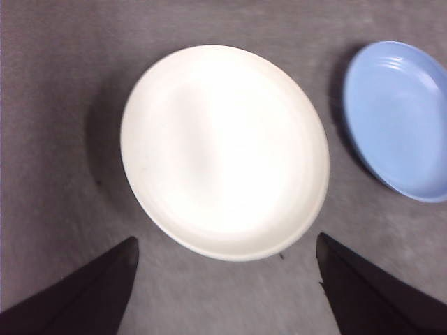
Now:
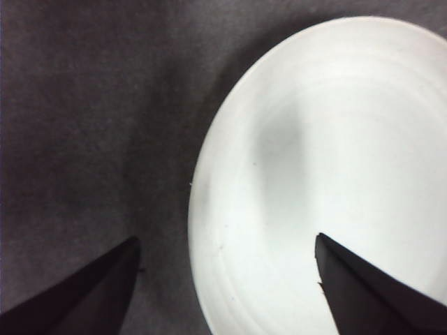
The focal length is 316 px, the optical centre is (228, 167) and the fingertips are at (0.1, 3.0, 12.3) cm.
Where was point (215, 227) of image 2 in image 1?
[140, 152]
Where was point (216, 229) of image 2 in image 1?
[140, 156]
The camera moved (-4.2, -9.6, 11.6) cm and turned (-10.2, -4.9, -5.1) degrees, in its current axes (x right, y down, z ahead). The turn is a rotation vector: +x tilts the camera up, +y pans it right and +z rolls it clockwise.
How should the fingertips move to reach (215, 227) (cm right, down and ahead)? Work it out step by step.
In image 1: (140, 152)
Lens distortion: small
Without the rotation = (140, 152) rotated by (10.2, 4.9, 5.1) degrees = (171, 89)
Disparity in y = 89 − 227 = -138 px
Pixels from centre = 89 − 167 = -78 px
Depth = (focal length × move down − pixels from centre × move ahead) / disparity = (316 × (-9.6) − (-78) × 11.6) / (-138) = (-3033.6 − (-904.8)) / (-138) = -2128.8 / (-138) = 15.4 cm
Right of the camera = (x − centre x) × depth / focal length = (215 − 228) × 15.4 / 316 = -0.6 cm
Down from the camera = (y − centre y) × depth / focal length = (227 − 167) × 15.4 / 316 = 2.9 cm
Offset = (right, down, depth) − fingertips = (-0.6, 2.9, 15.4) − (0.1, 3.0, 12.3) = (-0.7, -0.1, 3.1) cm
Between the fingers? no
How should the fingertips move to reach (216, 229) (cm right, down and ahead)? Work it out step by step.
In image 1: (140, 156)
Lens distortion: small
Without the rotation = (140, 156) rotated by (10.2, 4.9, 5.1) degrees = (171, 93)
Disparity in y = 93 − 229 = -136 px
Pixels from centre = 93 − 167 = -74 px
Depth = (focal length × move down − pixels from centre × move ahead) / disparity = (316 × (-9.6) − (-74) × 11.6) / (-136) = (-3033.6 − (-858.4)) / (-136) = -2175.2 / (-136) = 16.0 cm
Right of the camera = (x − centre x) × depth / focal length = (216 − 228) × 16.0 / 316 = -0.6 cm
Down from the camera = (y − centre y) × depth / focal length = (229 − 167) × 16.0 / 316 = 3.1 cm
Offset = (right, down, depth) − fingertips = (-0.6, 3.1, 16.0) − (0.1, 3.0, 12.3) = (-0.7, 0.1, 3.7) cm
Between the fingers? no
